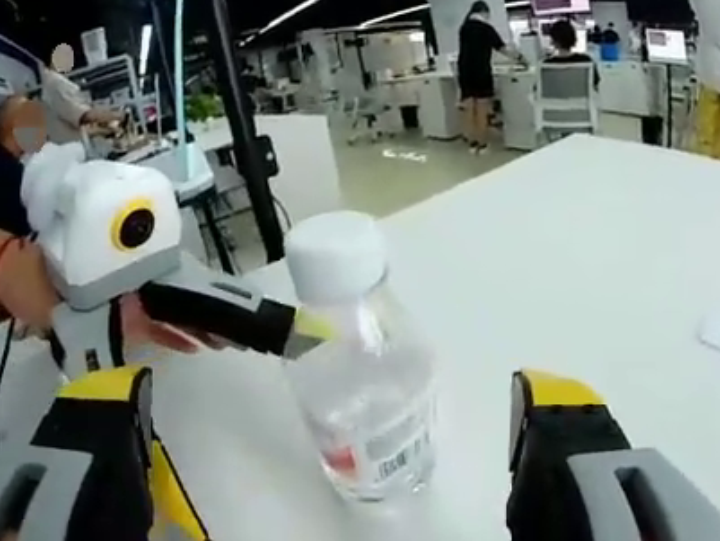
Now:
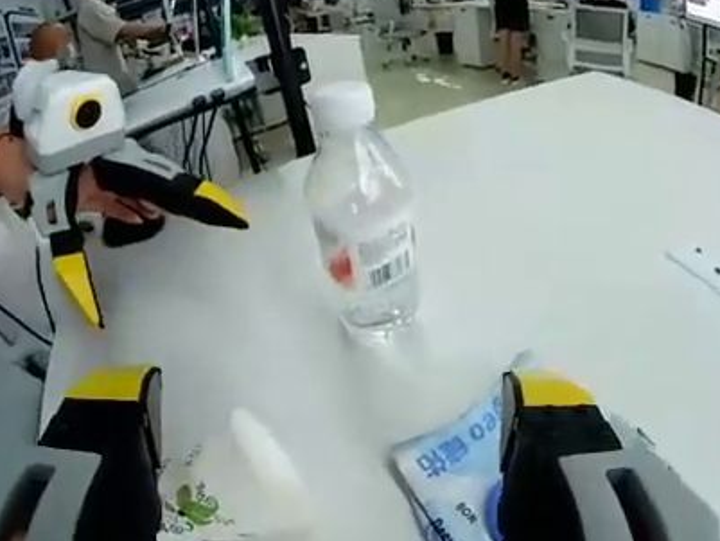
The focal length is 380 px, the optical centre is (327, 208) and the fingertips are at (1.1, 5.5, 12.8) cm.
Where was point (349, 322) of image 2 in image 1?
[349, 495]
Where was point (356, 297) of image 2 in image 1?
[360, 485]
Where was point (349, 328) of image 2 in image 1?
[349, 499]
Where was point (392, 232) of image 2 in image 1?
[410, 419]
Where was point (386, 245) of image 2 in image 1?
[403, 434]
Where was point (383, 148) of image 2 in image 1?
[391, 306]
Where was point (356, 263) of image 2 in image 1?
[361, 458]
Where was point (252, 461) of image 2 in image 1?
out of view
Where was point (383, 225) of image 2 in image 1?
[399, 415]
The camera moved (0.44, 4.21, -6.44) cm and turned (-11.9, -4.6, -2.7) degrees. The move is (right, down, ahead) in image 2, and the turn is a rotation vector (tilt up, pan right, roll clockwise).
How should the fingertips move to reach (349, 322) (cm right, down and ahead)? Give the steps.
Same point in image 1: (349, 495)
Lens distortion: too large to triangulate
Estimated depth ≈ 25.6 cm
Right of the camera ≈ 1.5 cm
Down from the camera ≈ 8.0 cm
Offset = (right, down, depth) - fingertips = (1.5, 8.0, 25.6) - (1.1, 5.5, 12.8) = (0.4, 2.5, 12.8) cm
Between the fingers? no
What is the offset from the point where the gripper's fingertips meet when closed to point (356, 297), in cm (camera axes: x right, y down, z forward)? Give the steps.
Same point in image 1: (360, 485)
Lens distortion: too large to triangulate
Estimated depth ≈ 22.6 cm
Right of the camera = (x - centre x) * depth / focal length = (356 - 327) * 22.6 / 380 = 1.7 cm
Down from the camera = (y - centre y) * depth / focal length = (297 - 208) * 22.6 / 380 = 5.3 cm
Offset = (right, down, depth) - fingertips = (1.7, 5.3, 22.6) - (1.1, 5.5, 12.8) = (0.6, -0.2, 9.8) cm
Between the fingers? no
